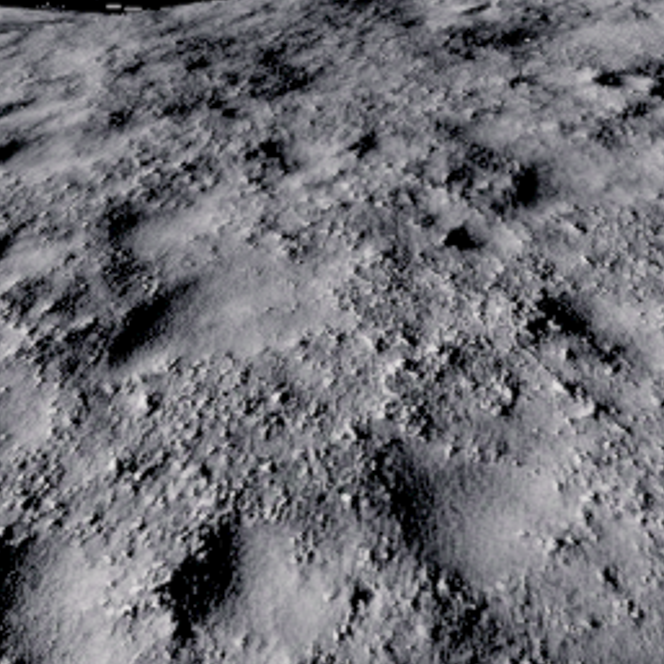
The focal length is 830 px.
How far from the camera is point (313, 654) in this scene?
13.2 ft

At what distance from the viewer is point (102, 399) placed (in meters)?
5.50

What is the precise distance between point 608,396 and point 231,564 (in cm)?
263

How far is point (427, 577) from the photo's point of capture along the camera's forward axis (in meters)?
4.36

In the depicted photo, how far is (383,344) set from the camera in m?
5.98

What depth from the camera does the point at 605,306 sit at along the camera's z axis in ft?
20.9

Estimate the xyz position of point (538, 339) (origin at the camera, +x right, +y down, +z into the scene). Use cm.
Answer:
(146, 1, 601)

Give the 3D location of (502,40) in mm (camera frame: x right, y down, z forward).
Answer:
(2747, -4729, 12748)

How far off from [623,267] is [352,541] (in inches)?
142

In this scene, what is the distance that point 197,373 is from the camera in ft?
18.7

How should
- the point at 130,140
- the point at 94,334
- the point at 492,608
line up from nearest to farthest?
1. the point at 492,608
2. the point at 94,334
3. the point at 130,140

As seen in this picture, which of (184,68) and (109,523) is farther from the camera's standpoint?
(184,68)

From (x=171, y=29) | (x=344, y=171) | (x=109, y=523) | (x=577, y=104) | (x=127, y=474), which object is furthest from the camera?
(x=171, y=29)

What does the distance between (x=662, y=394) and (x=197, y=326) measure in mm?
3206

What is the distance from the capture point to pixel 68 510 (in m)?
4.72

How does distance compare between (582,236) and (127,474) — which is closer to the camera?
(127,474)

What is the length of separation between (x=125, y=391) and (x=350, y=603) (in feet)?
7.05

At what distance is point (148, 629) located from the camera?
4112mm

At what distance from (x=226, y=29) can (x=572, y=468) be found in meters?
11.0

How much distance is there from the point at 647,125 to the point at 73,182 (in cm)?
653

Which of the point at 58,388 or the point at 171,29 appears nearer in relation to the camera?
the point at 58,388

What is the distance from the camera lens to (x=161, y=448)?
5.11 meters

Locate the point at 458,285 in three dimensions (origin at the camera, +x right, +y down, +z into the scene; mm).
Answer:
(996, -411, 6615)
